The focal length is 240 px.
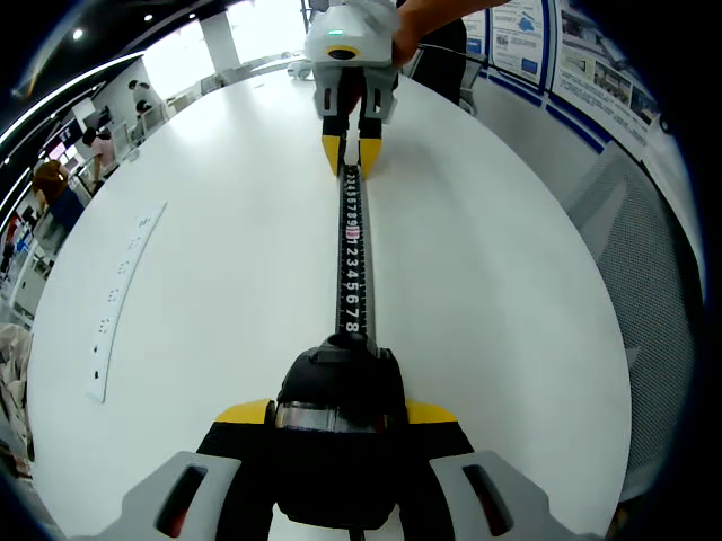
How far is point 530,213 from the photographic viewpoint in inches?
8.19

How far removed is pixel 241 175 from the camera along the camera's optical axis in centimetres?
28.0

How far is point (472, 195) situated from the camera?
22.4 cm

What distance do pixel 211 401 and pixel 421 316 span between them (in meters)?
0.165

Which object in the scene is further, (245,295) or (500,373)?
(245,295)

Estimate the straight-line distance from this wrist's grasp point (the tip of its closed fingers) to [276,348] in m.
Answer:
0.067

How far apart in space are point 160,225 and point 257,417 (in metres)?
0.306

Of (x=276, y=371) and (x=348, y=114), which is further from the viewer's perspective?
(x=348, y=114)

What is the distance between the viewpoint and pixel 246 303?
179 mm

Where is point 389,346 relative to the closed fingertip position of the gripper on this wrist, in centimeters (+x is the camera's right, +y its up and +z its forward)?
(2.7, 1.9, 3.8)

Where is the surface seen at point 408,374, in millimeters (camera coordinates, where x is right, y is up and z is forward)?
(42, -57, 143)

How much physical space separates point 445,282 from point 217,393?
0.191 meters

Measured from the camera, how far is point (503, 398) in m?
0.124

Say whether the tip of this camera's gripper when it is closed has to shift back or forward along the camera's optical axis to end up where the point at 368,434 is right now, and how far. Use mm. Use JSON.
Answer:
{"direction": "back", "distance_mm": 44}

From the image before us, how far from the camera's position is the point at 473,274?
0.175m

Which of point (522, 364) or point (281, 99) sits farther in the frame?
point (281, 99)

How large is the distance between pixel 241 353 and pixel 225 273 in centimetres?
7.8

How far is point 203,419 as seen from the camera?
13.3cm

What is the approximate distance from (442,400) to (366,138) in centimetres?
24.1

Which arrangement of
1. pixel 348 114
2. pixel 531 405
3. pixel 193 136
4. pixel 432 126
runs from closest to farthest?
1. pixel 531 405
2. pixel 348 114
3. pixel 432 126
4. pixel 193 136

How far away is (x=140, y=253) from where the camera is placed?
230 mm

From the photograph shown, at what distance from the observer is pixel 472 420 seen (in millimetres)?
121

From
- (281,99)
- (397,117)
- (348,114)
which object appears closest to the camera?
(348,114)

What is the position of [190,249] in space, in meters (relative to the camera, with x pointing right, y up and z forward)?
(-0.165, 0.040, 0.218)

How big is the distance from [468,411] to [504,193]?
0.250 metres

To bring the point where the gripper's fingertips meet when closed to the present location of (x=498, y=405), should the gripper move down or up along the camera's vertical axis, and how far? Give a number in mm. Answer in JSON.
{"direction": "down", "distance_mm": 22}

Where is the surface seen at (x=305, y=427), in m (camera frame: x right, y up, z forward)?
(-0.014, -0.051, 0.075)
